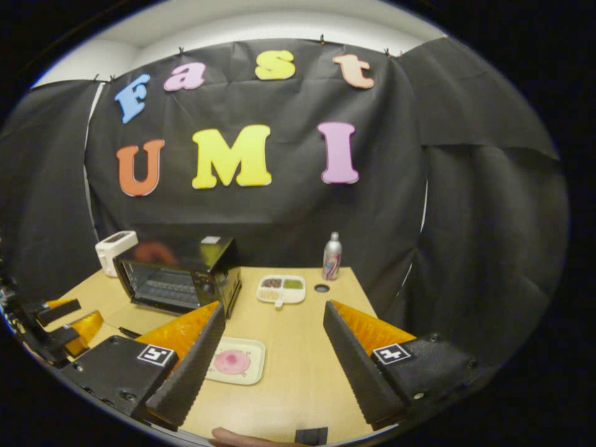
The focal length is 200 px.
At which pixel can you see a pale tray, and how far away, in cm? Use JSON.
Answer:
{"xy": [252, 373], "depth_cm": 30.4}

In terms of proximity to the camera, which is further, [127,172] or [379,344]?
[127,172]

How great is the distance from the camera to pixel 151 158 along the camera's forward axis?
0.68 m

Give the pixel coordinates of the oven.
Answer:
(180, 273)

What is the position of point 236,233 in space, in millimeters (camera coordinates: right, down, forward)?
(-263, 50, 822)

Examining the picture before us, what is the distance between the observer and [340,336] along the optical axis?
106 mm

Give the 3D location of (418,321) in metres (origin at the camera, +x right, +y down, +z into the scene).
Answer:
(0.620, 0.533, 0.739)

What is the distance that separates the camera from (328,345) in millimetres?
407

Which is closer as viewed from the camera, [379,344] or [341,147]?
[379,344]

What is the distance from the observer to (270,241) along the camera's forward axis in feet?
2.78

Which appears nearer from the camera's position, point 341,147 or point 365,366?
point 365,366

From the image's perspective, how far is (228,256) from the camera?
550 millimetres

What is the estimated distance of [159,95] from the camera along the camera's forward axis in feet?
1.94

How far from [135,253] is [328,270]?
67.2 centimetres

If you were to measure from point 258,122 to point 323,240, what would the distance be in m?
0.63

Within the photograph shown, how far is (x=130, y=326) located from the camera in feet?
1.12

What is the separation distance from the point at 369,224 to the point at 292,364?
69.5 centimetres

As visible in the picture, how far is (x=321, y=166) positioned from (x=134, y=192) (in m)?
0.87

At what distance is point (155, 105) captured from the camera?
606mm
